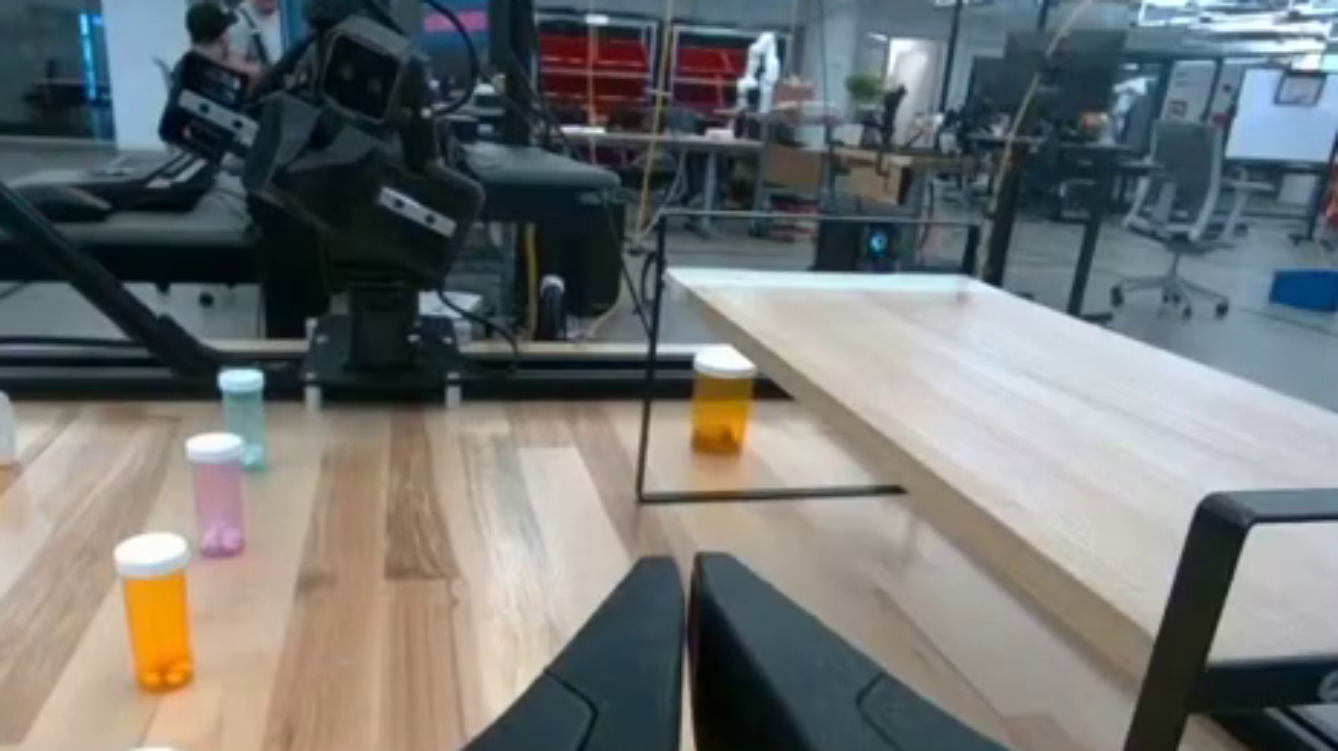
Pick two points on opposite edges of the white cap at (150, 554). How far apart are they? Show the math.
True size ≈ 2.8 cm
Edges: (114, 554), (189, 554)
Size in the image = 189 - 114 = 75 px
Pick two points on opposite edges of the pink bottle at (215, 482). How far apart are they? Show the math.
True size ≈ 6.6 cm
Edges: (215, 434), (215, 556)
Size in the image = 556 - 434 = 122 px
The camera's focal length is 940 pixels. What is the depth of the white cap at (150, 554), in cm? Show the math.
Depth = focal length × true size / size in the image = 940 × 2.8 / 75 = 35.1 cm
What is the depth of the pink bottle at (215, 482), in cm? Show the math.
Depth = focal length × true size / size in the image = 940 × 6.6 / 122 = 50.9 cm
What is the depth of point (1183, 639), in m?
0.186
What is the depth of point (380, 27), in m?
0.555
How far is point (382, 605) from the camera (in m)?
0.460
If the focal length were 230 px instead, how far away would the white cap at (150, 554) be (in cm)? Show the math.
Depth = focal length × true size / size in the image = 230 × 2.8 / 75 = 8.6 cm
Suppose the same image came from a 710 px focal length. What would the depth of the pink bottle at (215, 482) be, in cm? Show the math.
Depth = focal length × true size / size in the image = 710 × 6.6 / 122 = 38.4 cm
